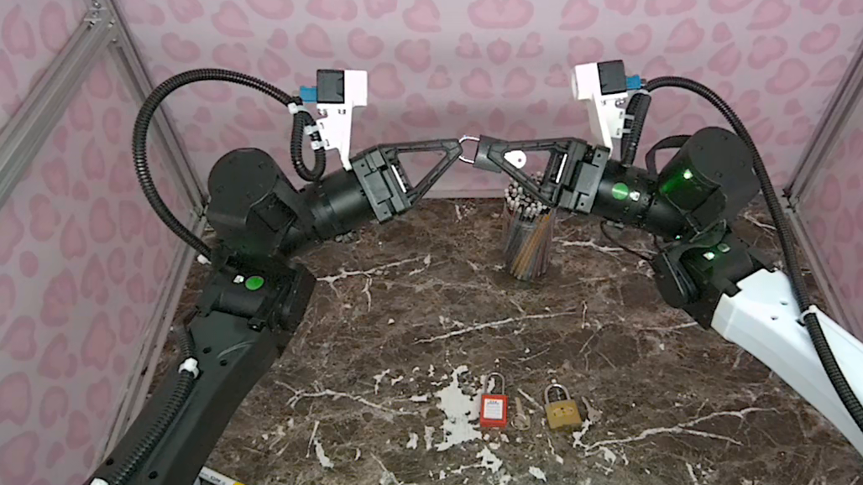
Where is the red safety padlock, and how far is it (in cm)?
(495, 410), 92.5 cm
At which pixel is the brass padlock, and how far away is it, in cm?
(562, 412), 92.9 cm
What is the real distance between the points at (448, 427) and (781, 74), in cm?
80.9
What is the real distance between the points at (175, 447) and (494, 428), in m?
0.556
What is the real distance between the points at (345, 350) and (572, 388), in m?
0.364
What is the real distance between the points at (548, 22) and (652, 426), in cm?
64.2
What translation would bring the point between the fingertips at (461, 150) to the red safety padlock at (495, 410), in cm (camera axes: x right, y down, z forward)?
4.9, 33.3, 32.1
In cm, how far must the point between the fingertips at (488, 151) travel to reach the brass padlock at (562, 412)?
48.6
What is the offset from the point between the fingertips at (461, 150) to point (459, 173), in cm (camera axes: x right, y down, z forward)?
-0.2, 2.1, 0.3
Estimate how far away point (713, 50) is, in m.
1.033
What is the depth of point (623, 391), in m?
0.964
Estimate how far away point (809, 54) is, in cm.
104.0
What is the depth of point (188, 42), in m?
1.012
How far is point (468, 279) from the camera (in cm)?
110.0
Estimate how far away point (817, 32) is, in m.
1.013
